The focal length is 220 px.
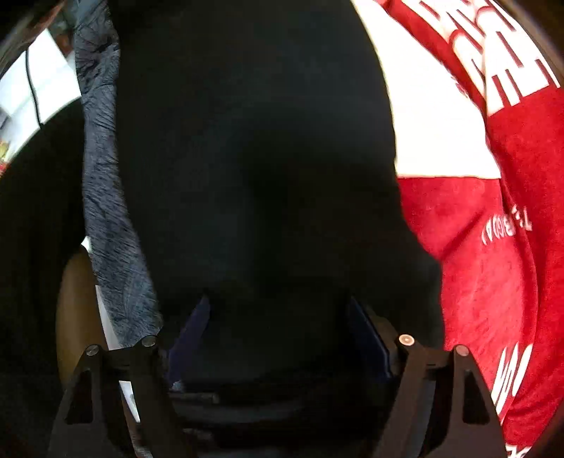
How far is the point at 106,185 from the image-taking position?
107mm

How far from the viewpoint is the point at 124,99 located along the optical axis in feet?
0.33

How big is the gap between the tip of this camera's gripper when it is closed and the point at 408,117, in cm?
19.1

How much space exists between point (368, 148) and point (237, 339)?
136mm

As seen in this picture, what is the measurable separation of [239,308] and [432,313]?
0.415 ft

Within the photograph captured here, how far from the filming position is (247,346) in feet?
0.35

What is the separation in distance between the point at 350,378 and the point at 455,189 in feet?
0.59

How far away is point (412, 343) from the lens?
6.2 centimetres

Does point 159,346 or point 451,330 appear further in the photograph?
point 451,330

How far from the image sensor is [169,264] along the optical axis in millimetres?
111

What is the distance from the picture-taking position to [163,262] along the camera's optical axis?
111 mm

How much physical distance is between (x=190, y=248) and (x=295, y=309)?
65 millimetres

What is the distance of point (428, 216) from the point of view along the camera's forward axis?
0.459 ft

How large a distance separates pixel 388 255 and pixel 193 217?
11.4 centimetres

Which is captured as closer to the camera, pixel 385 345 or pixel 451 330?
pixel 385 345

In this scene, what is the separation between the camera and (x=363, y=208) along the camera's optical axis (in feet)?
0.39

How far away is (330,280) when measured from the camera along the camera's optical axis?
114 mm

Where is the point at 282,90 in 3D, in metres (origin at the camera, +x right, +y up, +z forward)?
(0.003, 0.086, 0.106)

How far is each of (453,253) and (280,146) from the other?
0.522 feet

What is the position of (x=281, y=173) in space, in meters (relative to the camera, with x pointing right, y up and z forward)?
(0.002, 0.034, 0.110)

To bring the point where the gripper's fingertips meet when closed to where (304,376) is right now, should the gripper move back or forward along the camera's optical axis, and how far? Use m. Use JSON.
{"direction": "back", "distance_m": 0.028}

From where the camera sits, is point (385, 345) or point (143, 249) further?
point (143, 249)

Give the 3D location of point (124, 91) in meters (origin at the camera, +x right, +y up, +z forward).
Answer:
(-0.111, 0.106, 0.100)

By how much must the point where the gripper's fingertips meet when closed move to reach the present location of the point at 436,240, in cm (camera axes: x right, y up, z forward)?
(12.4, 3.4, 0.8)

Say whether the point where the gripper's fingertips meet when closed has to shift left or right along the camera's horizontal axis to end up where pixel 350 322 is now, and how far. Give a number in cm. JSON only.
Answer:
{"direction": "right", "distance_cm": 3.7}
